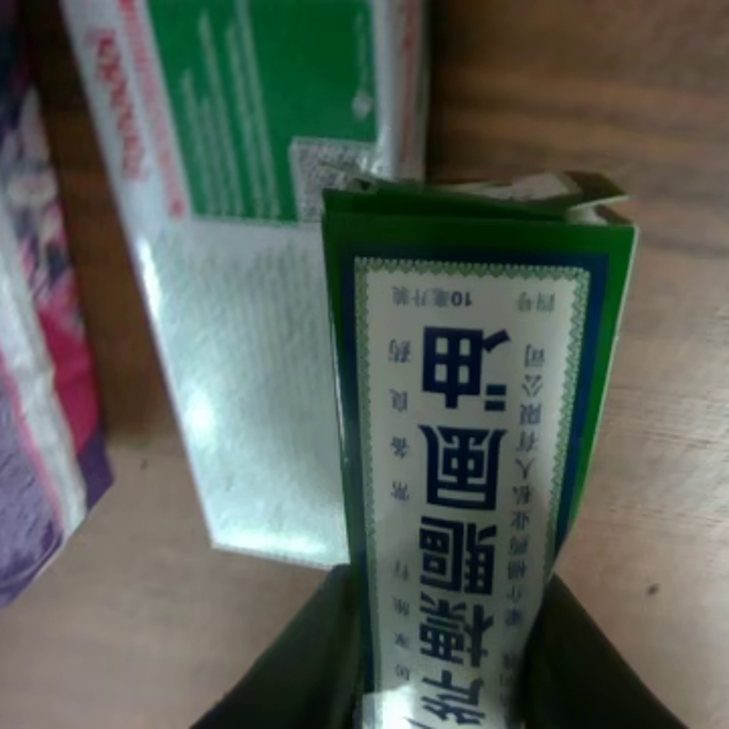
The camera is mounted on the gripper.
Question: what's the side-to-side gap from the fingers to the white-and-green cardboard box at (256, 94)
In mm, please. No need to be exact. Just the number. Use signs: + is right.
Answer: -27

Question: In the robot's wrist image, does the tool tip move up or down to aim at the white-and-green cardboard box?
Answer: up

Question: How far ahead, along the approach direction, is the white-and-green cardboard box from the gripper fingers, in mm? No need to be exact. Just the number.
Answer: 32

